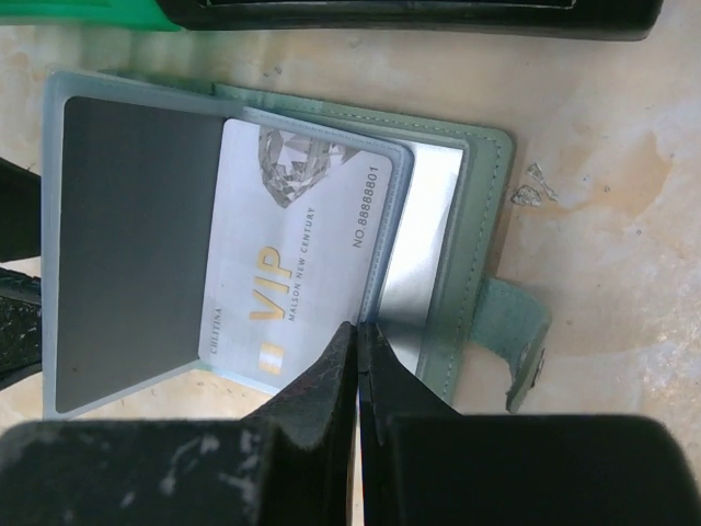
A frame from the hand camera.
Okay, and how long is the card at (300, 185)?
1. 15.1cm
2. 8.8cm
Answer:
2.
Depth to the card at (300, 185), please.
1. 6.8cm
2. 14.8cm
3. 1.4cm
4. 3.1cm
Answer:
2.
